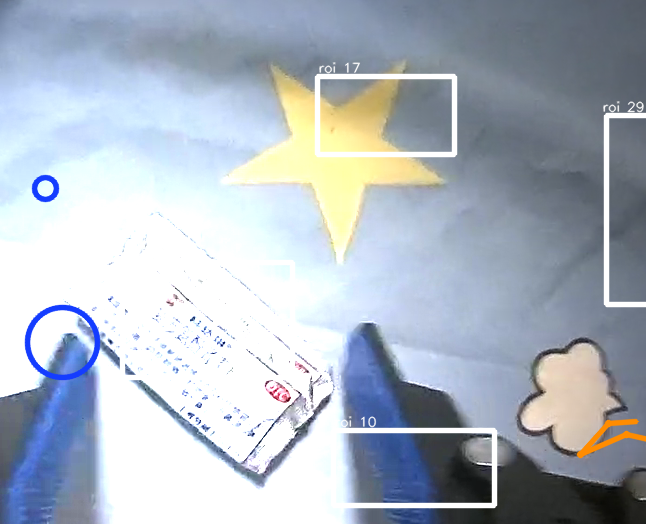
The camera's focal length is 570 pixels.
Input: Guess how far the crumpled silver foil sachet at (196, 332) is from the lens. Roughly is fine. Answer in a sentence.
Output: It's 12 centimeters away.
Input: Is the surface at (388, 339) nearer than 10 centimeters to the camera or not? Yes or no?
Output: No.
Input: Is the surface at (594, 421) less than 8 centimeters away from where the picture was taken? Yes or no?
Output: No.
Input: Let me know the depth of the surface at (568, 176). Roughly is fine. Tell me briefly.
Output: Somewhere near 15 centimeters.
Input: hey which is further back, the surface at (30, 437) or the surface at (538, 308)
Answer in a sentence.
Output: The surface at (538, 308) sits farther back.
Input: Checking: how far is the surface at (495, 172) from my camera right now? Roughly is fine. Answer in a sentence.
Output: It's about 15 centimeters away.
